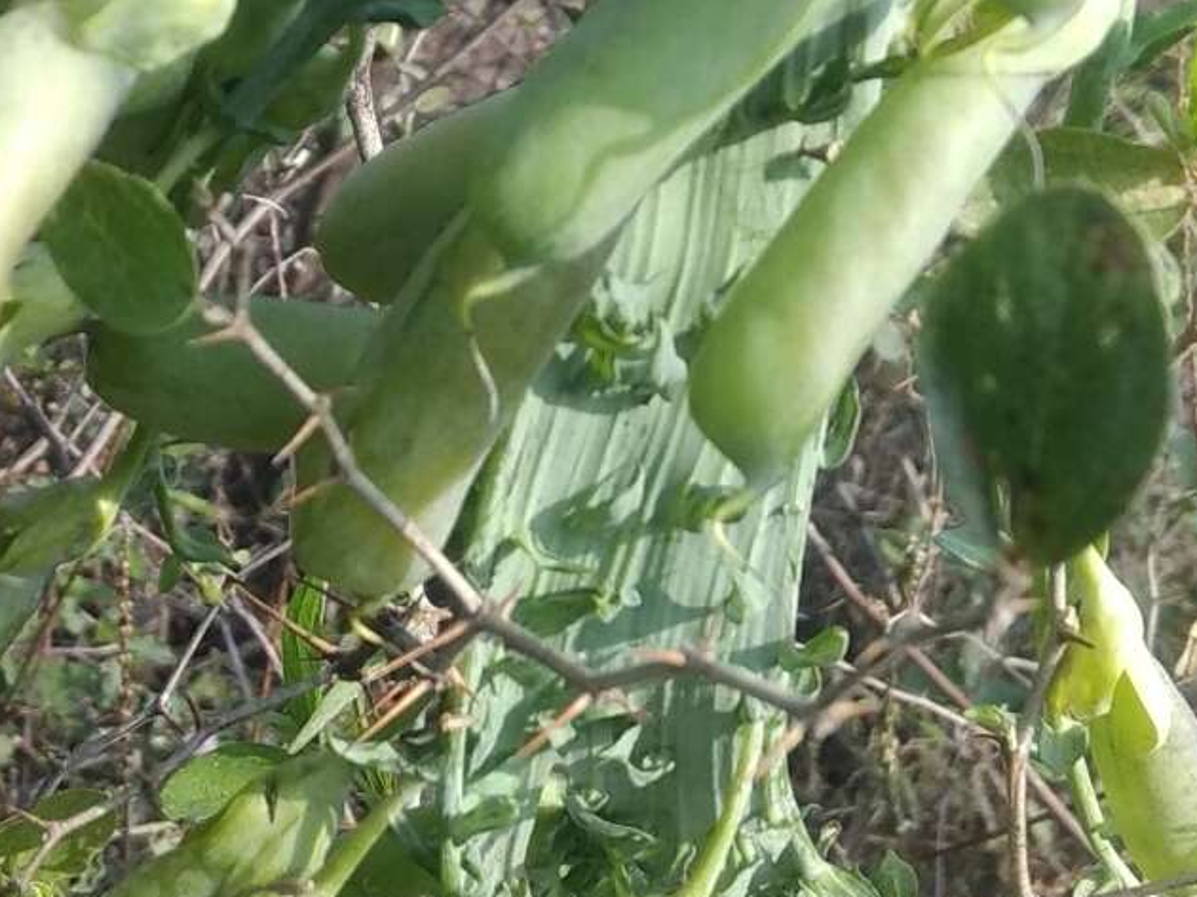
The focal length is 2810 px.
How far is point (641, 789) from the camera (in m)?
0.189
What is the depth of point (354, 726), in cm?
18.3
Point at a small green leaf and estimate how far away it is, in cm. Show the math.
Pixel: (1049, 369)
Edges: (1045, 559), (1057, 187)
Size in the image = √((1057 − 1045)² + (559 − 187)²) = 372 px
Real size ≈ 1.8 cm
Distance from the camera = focal length × real size / size in the image = 2810 × 1.8 / 372 = 13.6 cm
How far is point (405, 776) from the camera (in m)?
0.180
